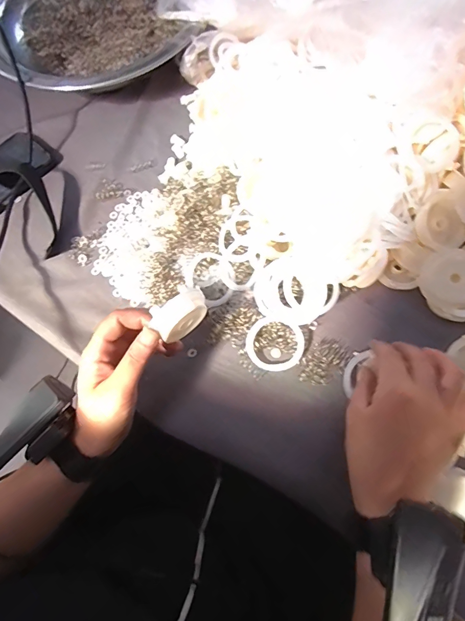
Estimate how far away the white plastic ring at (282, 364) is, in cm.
35.0
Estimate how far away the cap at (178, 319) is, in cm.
29.9
